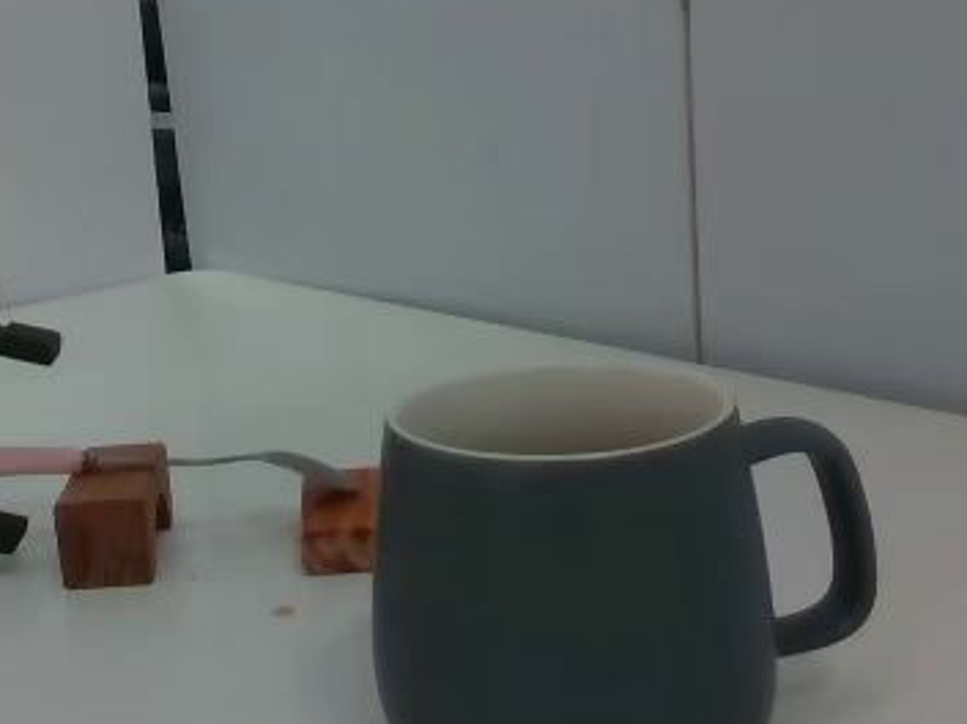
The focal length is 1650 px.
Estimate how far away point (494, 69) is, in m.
0.795
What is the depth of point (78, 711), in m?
0.451
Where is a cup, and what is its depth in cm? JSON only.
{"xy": [579, 634], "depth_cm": 35.8}
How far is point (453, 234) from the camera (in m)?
0.848
